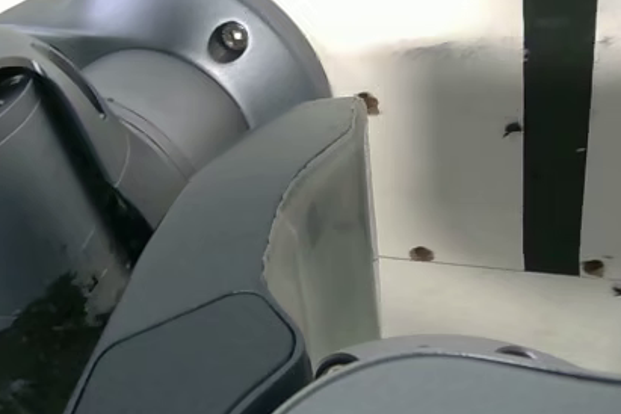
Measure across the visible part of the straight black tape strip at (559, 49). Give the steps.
Actual span ≈ 2.0 cm
Opposite edges: (525, 47), (595, 52)
Span in pixels = √((595 − 525)² + (52 − 47)²) = 70 px
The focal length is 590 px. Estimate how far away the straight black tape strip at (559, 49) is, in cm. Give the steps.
Distance = focal length × actual span / span in pixels = 590 × 2.0 / 70 = 16.9 cm
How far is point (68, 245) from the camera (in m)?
0.128
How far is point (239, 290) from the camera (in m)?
0.075
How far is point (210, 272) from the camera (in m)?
0.078
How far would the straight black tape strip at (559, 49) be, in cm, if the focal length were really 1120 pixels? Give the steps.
Distance = focal length × actual span / span in pixels = 1120 × 2.0 / 70 = 32.0 cm
